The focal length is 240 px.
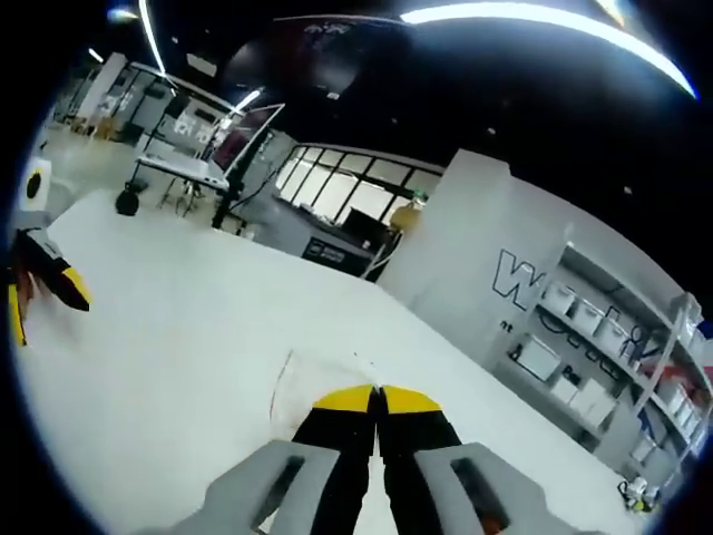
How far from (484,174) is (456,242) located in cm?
99.6

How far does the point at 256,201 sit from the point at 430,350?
2584mm

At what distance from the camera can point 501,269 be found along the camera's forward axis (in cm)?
235.1

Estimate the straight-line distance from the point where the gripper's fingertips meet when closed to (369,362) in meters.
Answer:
0.301

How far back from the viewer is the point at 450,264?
2.659m

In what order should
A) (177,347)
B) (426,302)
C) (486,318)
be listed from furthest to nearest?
(426,302)
(486,318)
(177,347)

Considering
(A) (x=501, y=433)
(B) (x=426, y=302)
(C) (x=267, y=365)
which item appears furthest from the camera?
(B) (x=426, y=302)

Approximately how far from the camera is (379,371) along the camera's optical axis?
40.1 centimetres

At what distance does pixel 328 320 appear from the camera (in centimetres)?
48.6

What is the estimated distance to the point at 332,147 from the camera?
16.361 ft

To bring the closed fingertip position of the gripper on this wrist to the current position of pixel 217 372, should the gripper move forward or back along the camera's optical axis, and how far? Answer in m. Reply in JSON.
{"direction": "forward", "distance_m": 0.068}

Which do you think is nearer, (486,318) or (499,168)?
(486,318)

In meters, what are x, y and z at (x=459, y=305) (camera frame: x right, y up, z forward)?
(0.461, -0.149, 1.164)

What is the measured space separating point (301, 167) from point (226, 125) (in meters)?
2.303

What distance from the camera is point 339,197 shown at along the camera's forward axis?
4590 mm

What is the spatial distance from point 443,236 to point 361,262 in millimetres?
1047

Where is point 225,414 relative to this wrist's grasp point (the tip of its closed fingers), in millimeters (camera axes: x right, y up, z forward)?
(-145, -70, 30)

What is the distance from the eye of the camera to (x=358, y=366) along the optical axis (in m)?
0.381

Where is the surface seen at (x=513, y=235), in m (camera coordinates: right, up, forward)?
(1.626, 0.479, 2.321)

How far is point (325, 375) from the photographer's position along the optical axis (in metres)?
0.310

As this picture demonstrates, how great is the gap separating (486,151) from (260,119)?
2.952 m

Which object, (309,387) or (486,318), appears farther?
(486,318)

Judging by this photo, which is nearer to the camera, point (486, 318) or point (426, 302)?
point (486, 318)

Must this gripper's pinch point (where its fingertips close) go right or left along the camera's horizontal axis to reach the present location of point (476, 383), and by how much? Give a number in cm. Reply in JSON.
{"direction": "right", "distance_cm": 29.6}

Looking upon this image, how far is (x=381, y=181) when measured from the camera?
4143 mm

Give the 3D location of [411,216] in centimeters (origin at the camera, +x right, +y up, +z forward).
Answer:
(46.2, 69.4, 260.6)

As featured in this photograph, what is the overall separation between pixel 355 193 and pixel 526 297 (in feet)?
11.575
